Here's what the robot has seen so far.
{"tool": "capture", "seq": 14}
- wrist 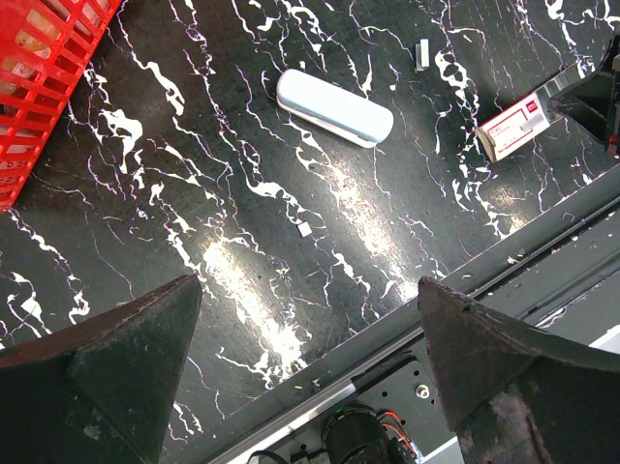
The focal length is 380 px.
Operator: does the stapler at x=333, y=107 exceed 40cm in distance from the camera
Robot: No
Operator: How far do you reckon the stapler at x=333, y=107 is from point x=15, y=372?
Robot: 29.8cm
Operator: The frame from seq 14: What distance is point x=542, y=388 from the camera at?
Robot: 6.9cm
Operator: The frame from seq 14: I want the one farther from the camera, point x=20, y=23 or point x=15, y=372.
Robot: Point x=20, y=23
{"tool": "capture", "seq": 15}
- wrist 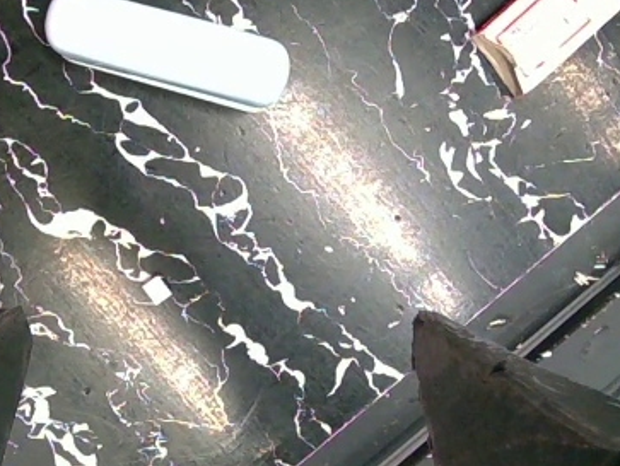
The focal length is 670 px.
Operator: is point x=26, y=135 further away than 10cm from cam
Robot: Yes
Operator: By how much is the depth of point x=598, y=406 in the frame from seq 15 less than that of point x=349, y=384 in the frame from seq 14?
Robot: 30.7cm
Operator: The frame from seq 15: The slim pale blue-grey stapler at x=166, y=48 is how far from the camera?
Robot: 26.9cm
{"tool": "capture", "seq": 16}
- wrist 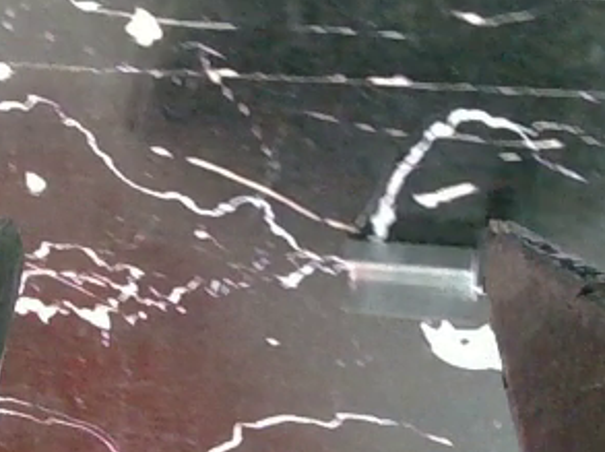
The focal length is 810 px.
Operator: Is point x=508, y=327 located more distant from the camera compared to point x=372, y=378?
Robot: No
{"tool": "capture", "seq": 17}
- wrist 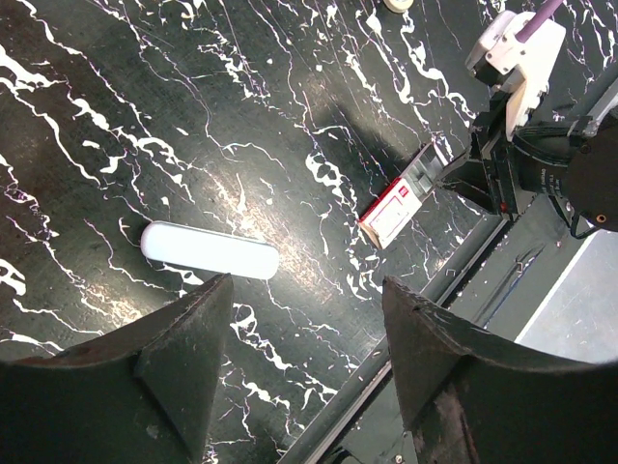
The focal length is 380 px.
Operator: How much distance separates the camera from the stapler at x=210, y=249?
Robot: 28.5cm
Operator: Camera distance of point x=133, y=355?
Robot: 7.2cm
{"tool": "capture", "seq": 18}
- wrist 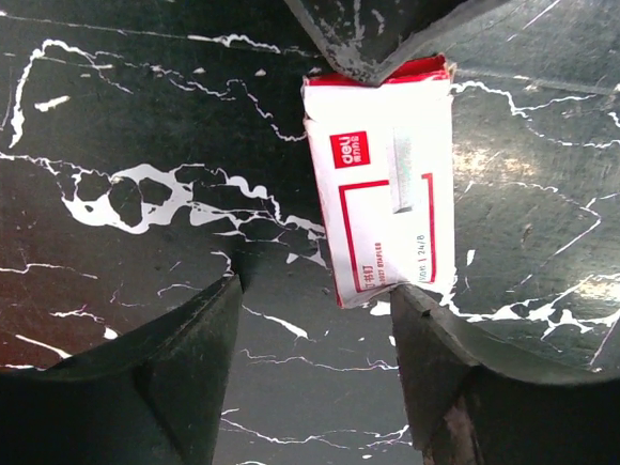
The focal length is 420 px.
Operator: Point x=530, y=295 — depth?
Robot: 15.1cm
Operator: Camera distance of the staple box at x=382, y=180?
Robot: 11.9cm
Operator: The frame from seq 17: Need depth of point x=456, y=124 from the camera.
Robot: 43.0cm
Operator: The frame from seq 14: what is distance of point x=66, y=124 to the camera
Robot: 33.5cm
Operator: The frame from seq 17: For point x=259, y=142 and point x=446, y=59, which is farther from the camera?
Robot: Point x=446, y=59
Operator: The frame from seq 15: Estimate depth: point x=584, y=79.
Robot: 36.5cm
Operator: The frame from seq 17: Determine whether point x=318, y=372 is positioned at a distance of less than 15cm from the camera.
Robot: No
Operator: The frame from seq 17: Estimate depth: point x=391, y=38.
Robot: 38.7cm
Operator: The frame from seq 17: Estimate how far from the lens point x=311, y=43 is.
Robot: 35.3cm
